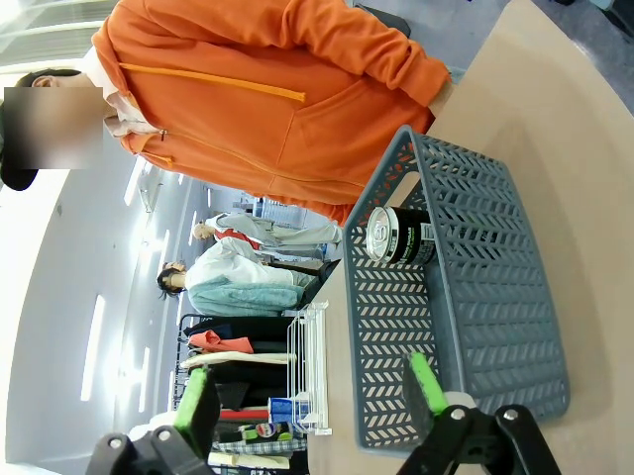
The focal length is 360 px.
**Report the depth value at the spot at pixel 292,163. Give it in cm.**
About 62.3 centimetres

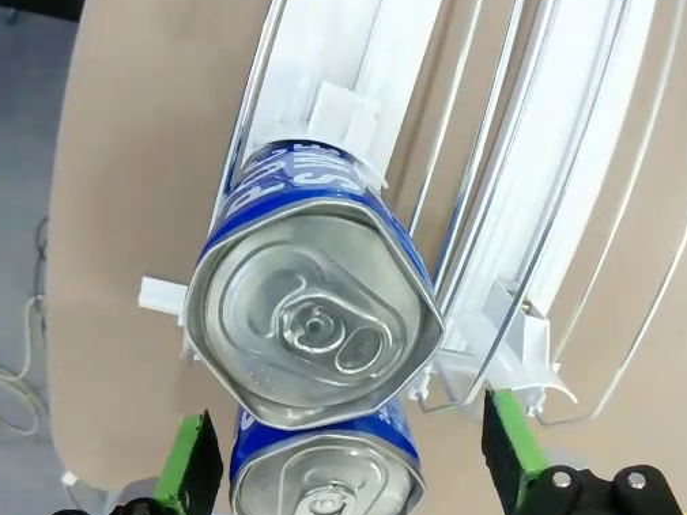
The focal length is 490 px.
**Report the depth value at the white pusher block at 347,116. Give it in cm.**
About 21.5 centimetres

